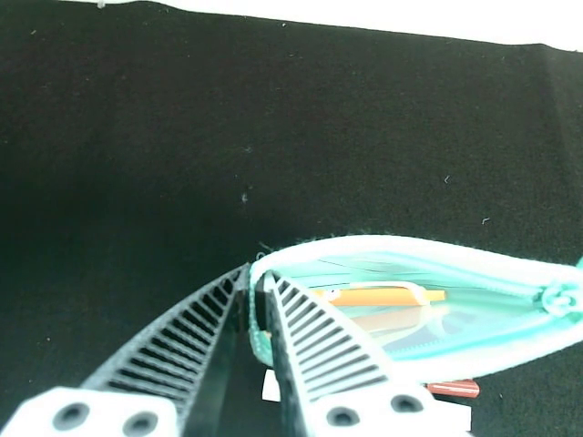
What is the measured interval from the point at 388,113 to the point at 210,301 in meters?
0.27

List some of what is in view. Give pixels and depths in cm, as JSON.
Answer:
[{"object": "orange pen", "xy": [388, 296], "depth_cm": 18.2}, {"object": "pouch", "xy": [428, 306], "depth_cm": 18.1}]

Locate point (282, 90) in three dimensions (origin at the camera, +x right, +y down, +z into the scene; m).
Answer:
(0.001, -0.100, 0.340)

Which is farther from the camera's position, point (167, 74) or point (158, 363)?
point (167, 74)

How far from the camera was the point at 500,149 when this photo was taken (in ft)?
1.15

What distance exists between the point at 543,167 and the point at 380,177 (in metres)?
0.14

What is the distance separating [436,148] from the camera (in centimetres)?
34.3

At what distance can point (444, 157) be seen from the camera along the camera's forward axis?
0.34 meters

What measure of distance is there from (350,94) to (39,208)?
25.7 cm

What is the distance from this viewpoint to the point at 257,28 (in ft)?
1.14

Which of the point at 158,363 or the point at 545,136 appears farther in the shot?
the point at 545,136

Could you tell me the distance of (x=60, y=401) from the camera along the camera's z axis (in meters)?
0.07

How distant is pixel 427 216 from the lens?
33.3 centimetres

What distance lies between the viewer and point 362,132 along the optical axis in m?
0.34

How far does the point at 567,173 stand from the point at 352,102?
7.57 inches

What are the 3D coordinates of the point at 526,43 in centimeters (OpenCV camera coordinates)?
(22.1, -15.3, 37.5)

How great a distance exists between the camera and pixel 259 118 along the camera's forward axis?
333mm

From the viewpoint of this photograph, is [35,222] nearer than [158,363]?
No
